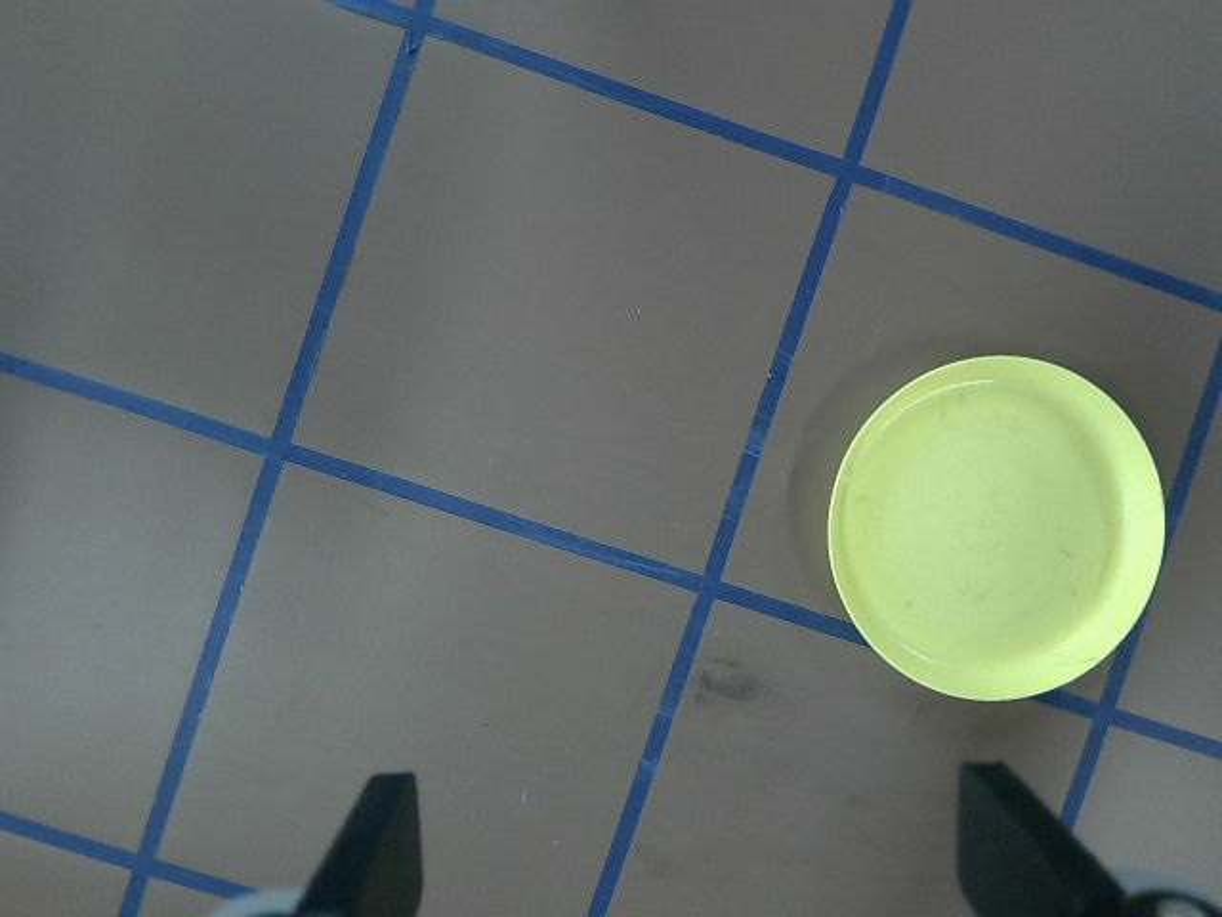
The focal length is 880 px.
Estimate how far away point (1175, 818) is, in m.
0.50
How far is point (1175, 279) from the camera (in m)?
0.49
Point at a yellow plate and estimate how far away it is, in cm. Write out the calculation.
Position in the image: (995, 520)
Edges: (996, 356), (996, 698)
Apparent span = 698 - 356 = 342 px
True span: about 18.5 cm
Distance = focal length * true span / apparent span = 880 * 18.5 / 342 = 47.6 cm
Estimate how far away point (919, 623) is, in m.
0.48
